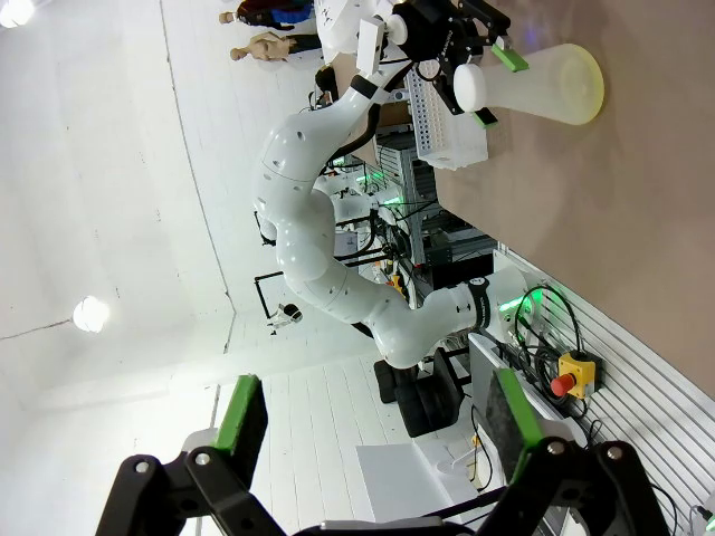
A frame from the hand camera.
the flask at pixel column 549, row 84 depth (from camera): 1.2 feet
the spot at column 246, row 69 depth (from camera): 12.8 feet
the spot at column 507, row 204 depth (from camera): 2.3 feet
